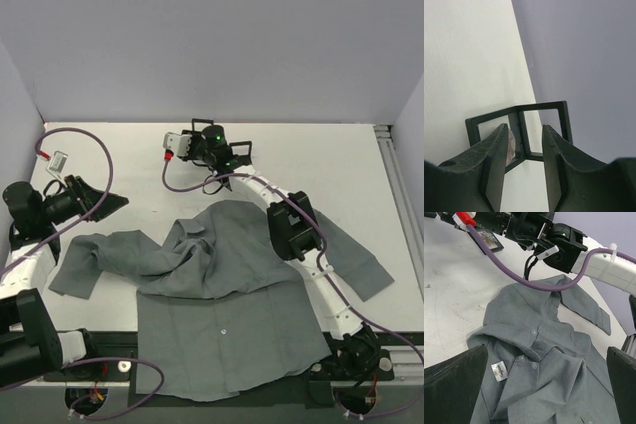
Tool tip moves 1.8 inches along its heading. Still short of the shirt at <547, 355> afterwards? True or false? True.
